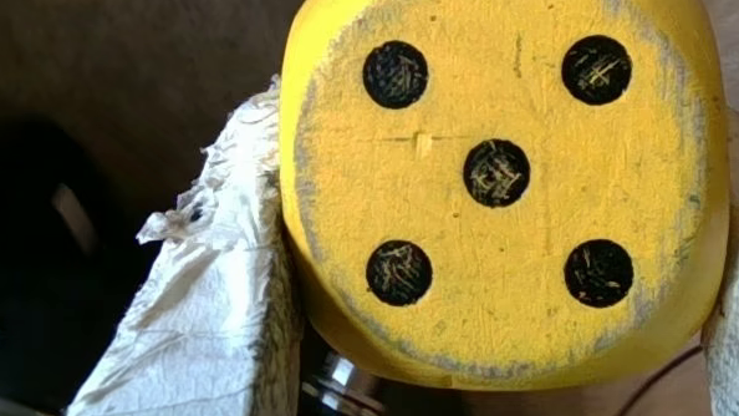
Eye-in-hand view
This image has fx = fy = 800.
Looking at this photo, what's the depth of the surface at (122, 28) (cm)? A rough figure will do.
Answer:
49 centimetres.
Can you estimate how far the surface at (105, 141) is from the surface at (117, 46) (cm)? A rough figure will do.
Answer:
8 centimetres.
From where this photo was taken, how far away is the surface at (189, 29) (cm)? A rough figure will do.
Answer:
49 centimetres.
Distance of the surface at (76, 11) from the lens (cm)? A rough figure will do.
Answer:
49 centimetres.
